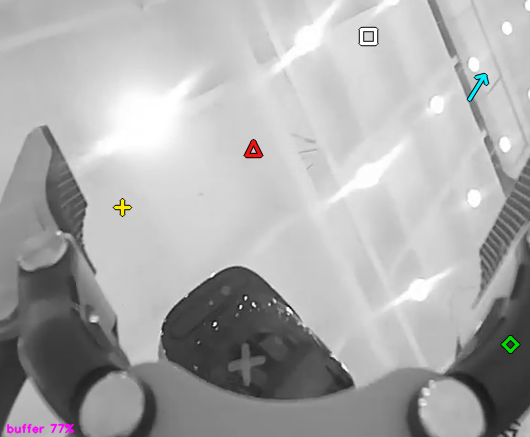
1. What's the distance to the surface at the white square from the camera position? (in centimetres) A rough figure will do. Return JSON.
{"estimate_cm": 478}
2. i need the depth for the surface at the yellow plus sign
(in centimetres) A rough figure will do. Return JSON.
{"estimate_cm": 361}
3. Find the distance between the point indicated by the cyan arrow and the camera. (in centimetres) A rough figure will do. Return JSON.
{"estimate_cm": 562}
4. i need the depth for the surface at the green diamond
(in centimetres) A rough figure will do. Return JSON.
{"estimate_cm": 7}
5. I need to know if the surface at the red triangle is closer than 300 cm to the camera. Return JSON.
{"estimate": false}
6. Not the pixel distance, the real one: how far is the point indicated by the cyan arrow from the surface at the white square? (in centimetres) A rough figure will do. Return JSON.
{"estimate_cm": 189}
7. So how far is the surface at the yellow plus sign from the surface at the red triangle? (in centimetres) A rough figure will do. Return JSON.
{"estimate_cm": 125}
